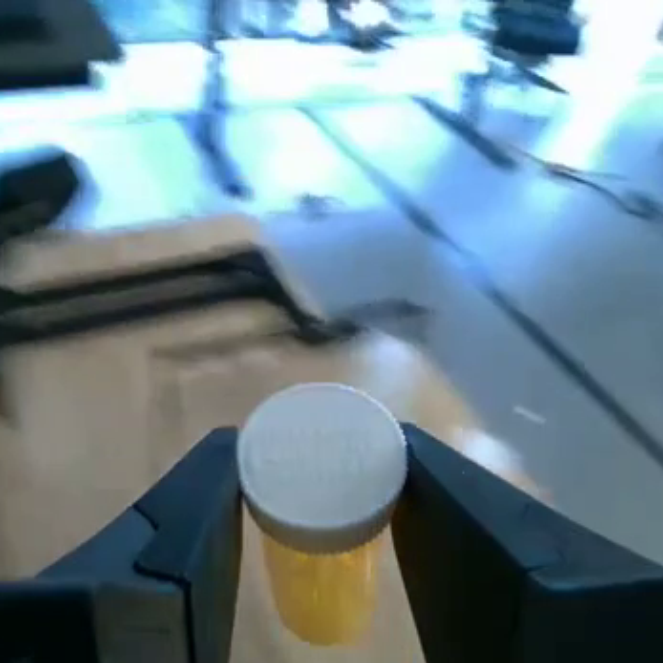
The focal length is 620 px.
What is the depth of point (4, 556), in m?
0.473
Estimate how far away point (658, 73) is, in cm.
365.1
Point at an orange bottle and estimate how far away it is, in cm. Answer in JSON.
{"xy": [316, 572], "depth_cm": 9.9}
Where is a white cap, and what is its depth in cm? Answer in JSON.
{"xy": [321, 461], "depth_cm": 9.1}
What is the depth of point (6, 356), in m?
0.623
